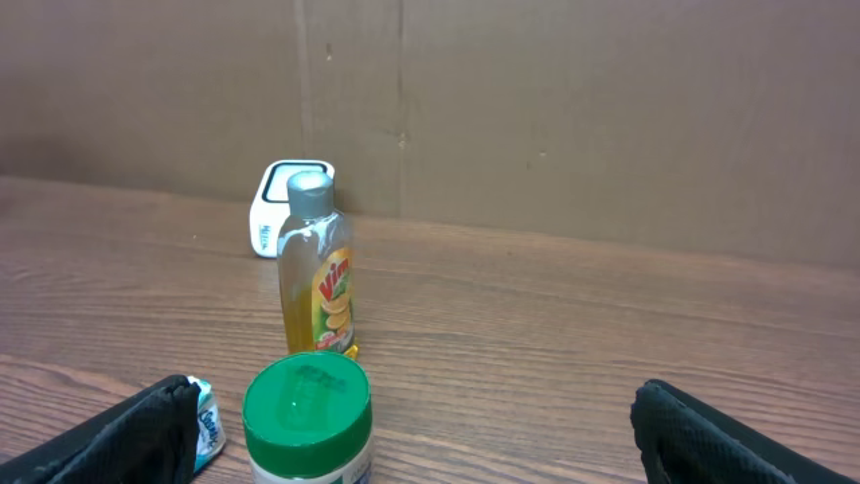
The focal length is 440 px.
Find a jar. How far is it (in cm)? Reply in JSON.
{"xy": [305, 409], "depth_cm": 21.3}
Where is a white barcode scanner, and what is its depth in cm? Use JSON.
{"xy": [270, 207], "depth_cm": 51.2}
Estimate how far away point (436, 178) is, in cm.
62.3
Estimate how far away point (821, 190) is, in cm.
53.0
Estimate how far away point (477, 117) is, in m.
0.576
